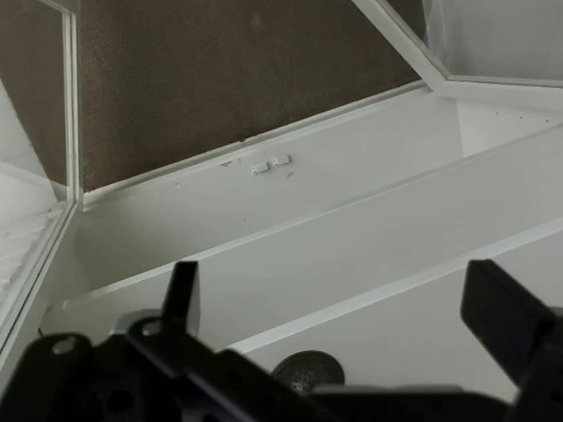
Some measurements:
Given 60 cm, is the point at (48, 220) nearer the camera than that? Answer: Nope.
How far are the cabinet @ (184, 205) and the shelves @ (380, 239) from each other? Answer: 56 cm.
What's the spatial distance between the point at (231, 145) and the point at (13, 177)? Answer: 57 cm.
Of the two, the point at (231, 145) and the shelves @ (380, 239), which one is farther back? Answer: The point at (231, 145).
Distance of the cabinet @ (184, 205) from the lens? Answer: 125 cm.
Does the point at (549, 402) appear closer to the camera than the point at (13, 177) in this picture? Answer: Yep.
